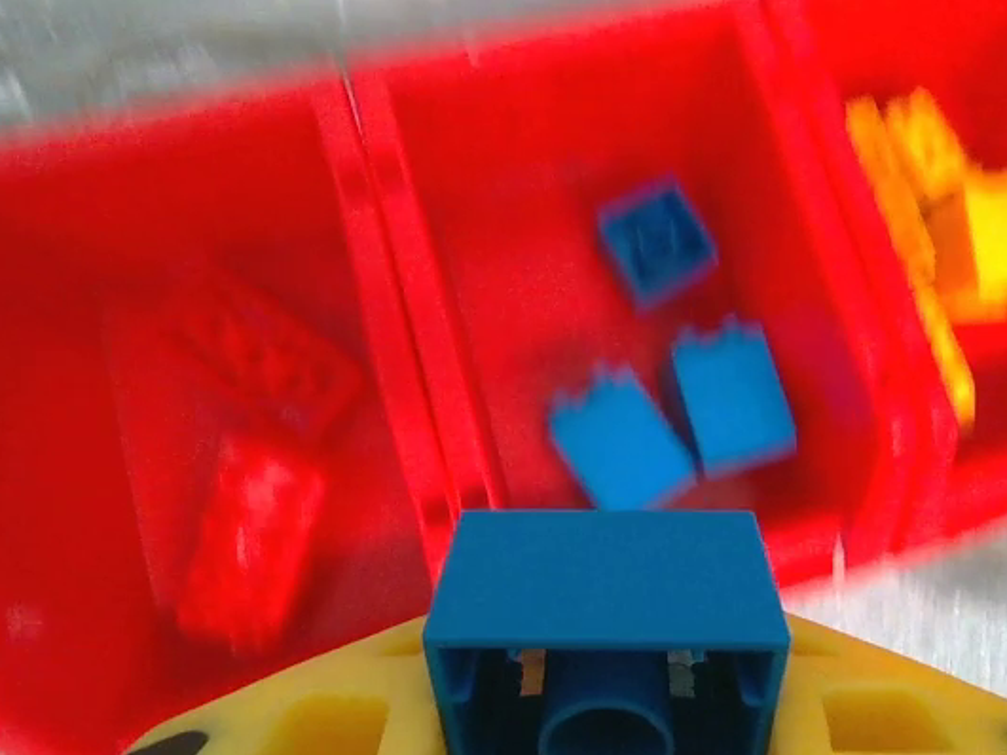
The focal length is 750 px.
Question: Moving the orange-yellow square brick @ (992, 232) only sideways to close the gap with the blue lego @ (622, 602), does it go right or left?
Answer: left

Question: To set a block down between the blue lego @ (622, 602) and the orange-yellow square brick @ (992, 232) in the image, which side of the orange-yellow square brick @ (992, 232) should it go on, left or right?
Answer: left

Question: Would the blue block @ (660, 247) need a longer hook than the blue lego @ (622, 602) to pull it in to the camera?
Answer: yes

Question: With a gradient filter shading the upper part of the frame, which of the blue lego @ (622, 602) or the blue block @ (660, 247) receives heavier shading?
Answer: the blue block

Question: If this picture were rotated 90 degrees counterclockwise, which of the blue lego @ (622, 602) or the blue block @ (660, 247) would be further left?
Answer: the blue block

